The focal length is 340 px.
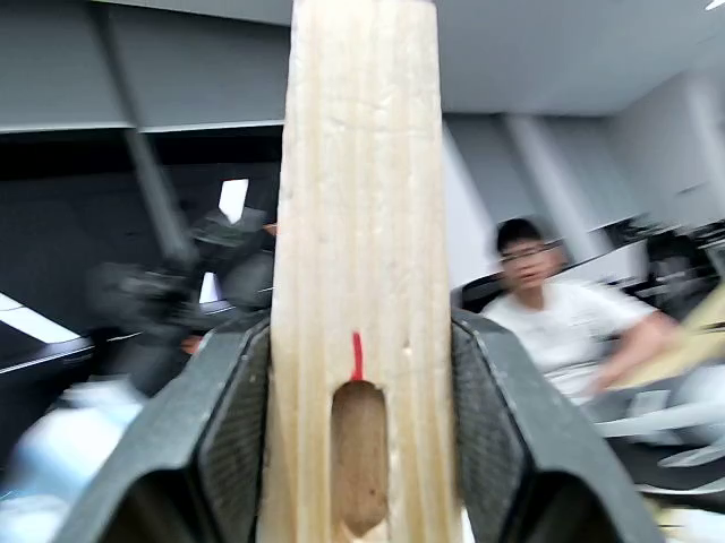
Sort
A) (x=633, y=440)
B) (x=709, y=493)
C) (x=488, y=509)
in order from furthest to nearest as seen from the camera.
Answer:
(x=633, y=440) > (x=709, y=493) > (x=488, y=509)

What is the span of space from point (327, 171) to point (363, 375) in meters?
0.050

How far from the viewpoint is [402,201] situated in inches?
3.33

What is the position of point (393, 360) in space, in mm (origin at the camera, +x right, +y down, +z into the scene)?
(7, 15, 75)

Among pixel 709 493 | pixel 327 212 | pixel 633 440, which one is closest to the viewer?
pixel 327 212

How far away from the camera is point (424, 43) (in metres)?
0.095

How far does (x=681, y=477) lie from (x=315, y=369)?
2.193 ft

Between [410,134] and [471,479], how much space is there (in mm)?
81

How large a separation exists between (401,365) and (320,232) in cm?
3.6

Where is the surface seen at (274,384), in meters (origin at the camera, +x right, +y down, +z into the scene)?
(-0.019, 0.020, 0.074)

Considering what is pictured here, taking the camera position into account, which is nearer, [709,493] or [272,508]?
[272,508]

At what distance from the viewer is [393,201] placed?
8.4 cm

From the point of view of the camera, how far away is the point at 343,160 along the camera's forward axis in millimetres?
86

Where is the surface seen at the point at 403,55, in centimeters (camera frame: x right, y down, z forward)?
(1.1, -6.4, 9.3)

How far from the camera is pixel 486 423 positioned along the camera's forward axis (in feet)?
0.202

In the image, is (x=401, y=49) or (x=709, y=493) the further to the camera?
(x=709, y=493)

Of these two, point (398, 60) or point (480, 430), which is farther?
point (398, 60)

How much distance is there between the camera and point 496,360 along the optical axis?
6.4 cm

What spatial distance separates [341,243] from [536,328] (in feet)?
3.967

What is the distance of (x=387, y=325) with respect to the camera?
0.253ft

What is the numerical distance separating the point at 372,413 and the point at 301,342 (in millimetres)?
22

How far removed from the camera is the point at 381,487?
2.82 inches

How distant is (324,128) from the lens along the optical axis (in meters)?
0.088
